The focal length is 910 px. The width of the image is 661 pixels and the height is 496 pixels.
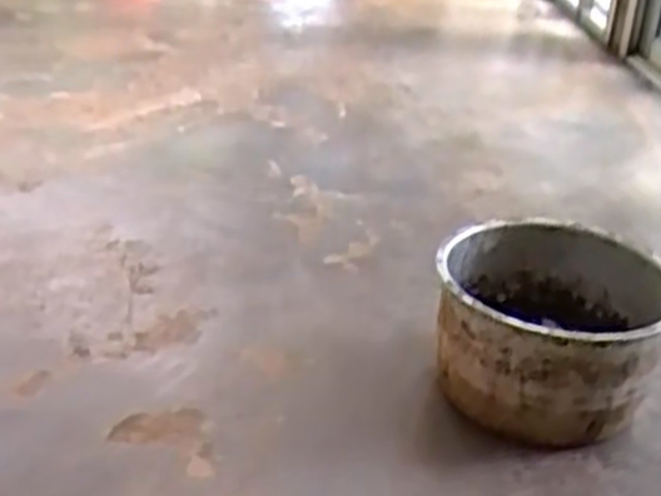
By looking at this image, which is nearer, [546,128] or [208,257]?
[208,257]

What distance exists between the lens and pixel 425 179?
1.35 m

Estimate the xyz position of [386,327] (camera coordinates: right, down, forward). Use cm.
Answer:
(5.8, 8.3, 94.3)

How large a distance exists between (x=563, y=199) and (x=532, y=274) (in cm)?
39.8

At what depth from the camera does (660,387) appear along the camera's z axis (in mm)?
899

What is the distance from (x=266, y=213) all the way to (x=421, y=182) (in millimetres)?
263

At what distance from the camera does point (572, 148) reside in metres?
1.45

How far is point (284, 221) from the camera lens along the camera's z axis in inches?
47.60

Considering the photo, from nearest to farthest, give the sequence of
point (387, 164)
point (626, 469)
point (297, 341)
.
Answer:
point (626, 469)
point (297, 341)
point (387, 164)

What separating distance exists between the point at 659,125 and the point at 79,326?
1.06 metres

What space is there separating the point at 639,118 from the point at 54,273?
104.8cm

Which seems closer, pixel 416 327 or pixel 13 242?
pixel 416 327

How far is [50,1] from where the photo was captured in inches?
91.20

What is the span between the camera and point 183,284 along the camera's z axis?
41.41 inches

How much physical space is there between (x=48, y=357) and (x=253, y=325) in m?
0.22

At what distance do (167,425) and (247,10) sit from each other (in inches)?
58.71

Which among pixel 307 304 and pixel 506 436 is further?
pixel 307 304

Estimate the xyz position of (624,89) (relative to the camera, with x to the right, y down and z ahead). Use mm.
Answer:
(542, -292, 1721)

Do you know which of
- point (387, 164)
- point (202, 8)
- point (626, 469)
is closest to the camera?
point (626, 469)

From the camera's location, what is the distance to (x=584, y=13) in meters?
2.04

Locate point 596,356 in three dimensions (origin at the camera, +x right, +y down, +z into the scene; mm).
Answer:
(217, 89, 749)

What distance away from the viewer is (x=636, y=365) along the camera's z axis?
2.503 feet

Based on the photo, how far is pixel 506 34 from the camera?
7.261 feet
